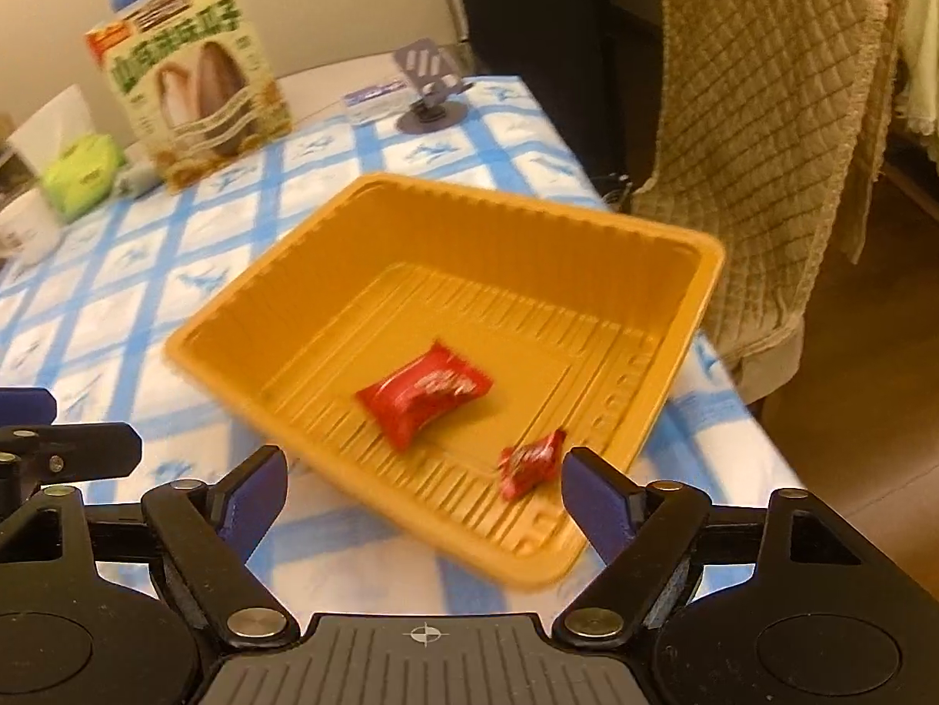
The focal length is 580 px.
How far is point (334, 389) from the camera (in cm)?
36.6
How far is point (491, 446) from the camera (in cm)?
30.6
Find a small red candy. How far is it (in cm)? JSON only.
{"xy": [432, 385], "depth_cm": 31.0}
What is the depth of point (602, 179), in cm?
87.7
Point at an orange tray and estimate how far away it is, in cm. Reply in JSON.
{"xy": [581, 309], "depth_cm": 35.8}
